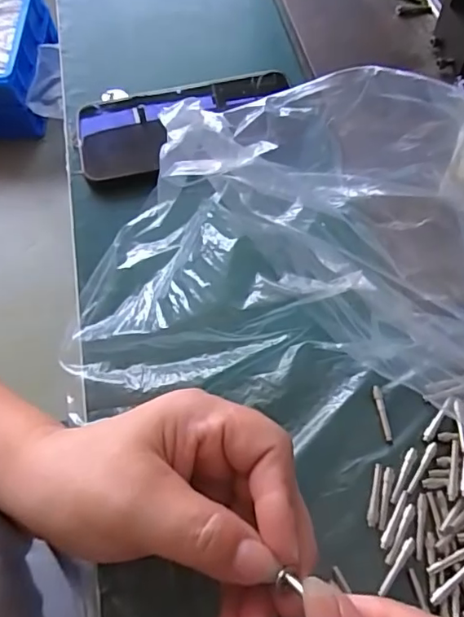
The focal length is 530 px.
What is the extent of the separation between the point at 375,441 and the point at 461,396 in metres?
0.056

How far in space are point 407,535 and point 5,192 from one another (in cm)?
131.8

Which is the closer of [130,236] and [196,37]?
[130,236]

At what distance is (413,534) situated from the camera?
0.267 meters

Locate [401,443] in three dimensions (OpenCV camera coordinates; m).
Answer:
(0.092, 0.071, 0.287)

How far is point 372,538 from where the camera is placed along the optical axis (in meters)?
0.270

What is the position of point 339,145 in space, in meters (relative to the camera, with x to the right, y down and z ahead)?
(0.054, -0.082, 0.251)

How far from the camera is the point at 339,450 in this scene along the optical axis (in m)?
0.289

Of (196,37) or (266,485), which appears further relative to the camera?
(196,37)

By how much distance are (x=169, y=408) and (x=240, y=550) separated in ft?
0.203

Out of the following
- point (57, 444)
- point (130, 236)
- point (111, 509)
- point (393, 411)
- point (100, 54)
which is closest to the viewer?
point (111, 509)

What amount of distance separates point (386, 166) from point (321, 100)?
2.11 inches

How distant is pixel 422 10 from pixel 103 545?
0.432 m

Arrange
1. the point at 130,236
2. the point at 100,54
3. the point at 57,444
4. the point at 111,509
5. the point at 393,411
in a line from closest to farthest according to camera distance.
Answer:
the point at 111,509
the point at 57,444
the point at 393,411
the point at 130,236
the point at 100,54

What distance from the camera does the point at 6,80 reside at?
1.218 m

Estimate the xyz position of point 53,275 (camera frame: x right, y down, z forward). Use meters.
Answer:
(-0.407, -0.085, 1.273)

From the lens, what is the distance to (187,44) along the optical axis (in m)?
0.429

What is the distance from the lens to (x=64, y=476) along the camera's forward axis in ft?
0.754

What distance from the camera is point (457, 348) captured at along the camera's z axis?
0.971 feet

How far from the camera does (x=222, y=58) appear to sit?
0.427 m

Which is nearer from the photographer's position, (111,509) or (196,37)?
(111,509)

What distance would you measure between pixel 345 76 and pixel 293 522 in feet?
0.629

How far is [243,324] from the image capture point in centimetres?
27.3
